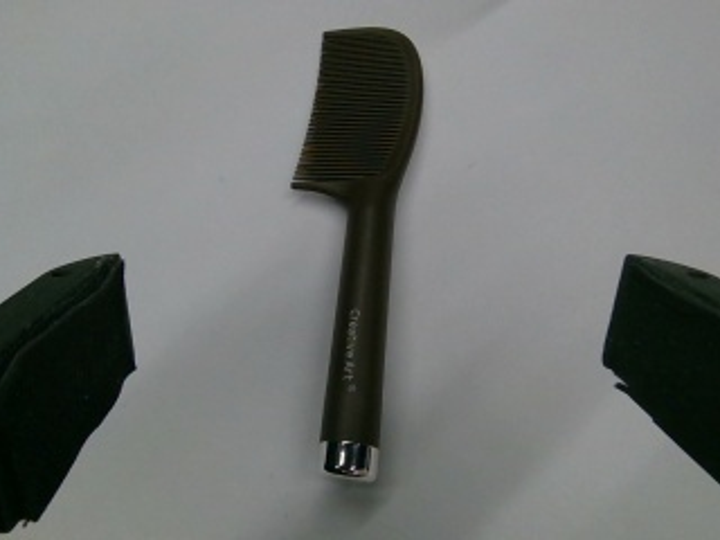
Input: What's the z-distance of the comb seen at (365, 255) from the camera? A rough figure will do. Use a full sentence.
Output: The comb seen at (365, 255) appears at a camera distance of 0.18 metres.
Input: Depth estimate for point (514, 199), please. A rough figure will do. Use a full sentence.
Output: Point (514, 199) sits 0.21 metres from the camera.
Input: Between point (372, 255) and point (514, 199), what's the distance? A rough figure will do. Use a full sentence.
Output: The vector from point (372, 255) to point (514, 199) has a length of 0.07 metres.
